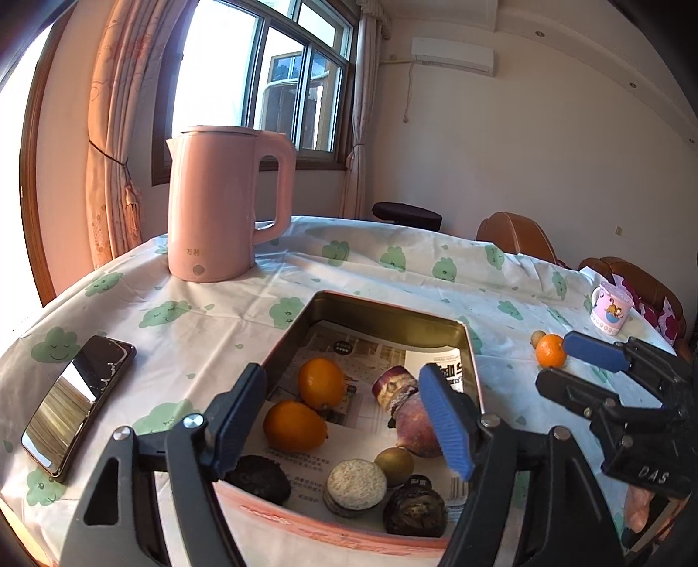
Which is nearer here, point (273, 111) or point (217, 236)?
point (217, 236)

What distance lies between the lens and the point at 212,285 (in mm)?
333

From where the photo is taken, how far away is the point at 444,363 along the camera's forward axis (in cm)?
23.7

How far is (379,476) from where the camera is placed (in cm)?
11.8

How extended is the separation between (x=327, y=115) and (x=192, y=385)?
2.398 metres

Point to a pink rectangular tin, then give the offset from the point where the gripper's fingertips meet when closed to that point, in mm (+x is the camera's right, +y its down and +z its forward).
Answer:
(463, 332), offset (114, -3, 100)

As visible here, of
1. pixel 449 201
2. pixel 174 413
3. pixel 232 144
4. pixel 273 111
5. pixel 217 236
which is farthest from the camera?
pixel 449 201

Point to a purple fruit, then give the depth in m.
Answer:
(415,419), 0.145 m

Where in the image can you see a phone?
(79, 401)

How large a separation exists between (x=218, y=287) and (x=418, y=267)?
0.314 m

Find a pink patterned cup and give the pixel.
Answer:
[611,308]

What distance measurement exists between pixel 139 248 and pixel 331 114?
2.188m

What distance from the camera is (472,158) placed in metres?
2.025

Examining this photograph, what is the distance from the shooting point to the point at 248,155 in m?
0.302

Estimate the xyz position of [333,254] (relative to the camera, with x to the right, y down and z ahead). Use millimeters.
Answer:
(-12, -71, 425)

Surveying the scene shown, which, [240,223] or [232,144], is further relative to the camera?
[240,223]

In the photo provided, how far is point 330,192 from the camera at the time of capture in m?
2.132

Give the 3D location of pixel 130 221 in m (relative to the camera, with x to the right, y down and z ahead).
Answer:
(-0.676, -0.246, 0.631)

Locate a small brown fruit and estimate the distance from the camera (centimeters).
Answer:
(538, 337), 27.9 centimeters

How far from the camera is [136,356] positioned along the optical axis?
0.198 m

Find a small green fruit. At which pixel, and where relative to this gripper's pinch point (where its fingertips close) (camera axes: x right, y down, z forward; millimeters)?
(395,465), offset (32, 63, 1)

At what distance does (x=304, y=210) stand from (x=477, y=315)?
1742mm

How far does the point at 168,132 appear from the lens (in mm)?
733
